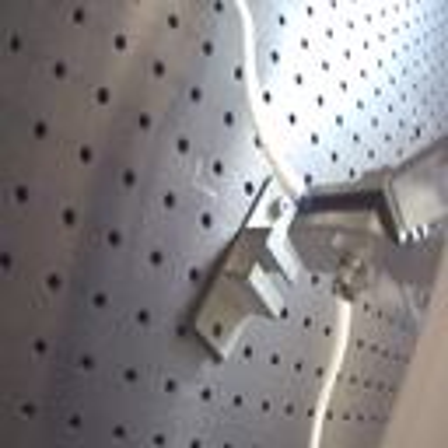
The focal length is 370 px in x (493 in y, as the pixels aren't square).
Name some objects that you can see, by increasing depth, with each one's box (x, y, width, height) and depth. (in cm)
1. perforated metal panel: [0, 0, 448, 448], 18.3 cm
2. metal bracket: [192, 178, 109, 179], 20.0 cm

